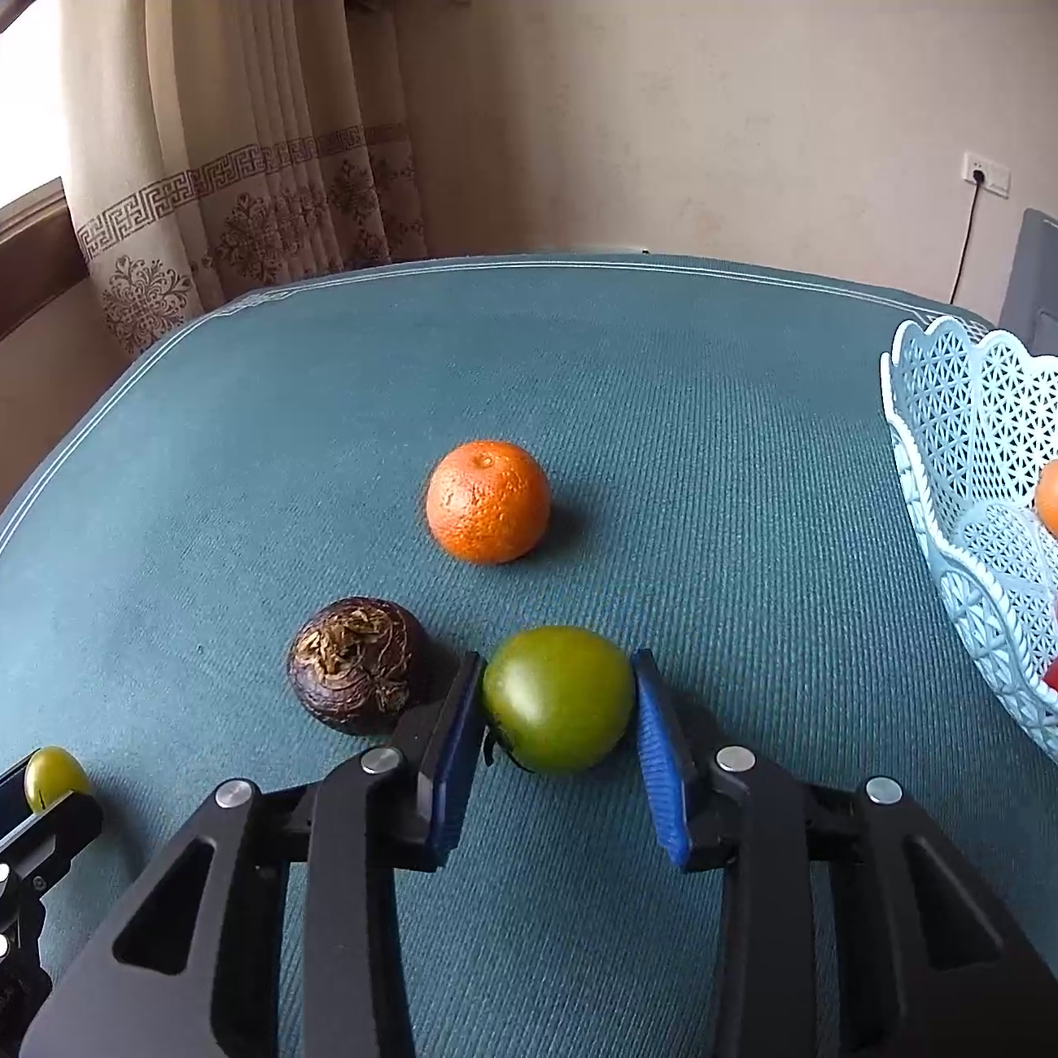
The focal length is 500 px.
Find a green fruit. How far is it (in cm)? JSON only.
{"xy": [560, 688], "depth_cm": 10.2}
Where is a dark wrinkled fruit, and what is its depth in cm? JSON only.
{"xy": [356, 662], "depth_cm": 11.8}
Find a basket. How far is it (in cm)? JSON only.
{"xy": [980, 417], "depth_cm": 16.2}
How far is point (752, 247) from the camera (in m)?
1.072
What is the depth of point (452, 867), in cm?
10.2
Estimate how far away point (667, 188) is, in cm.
100.5
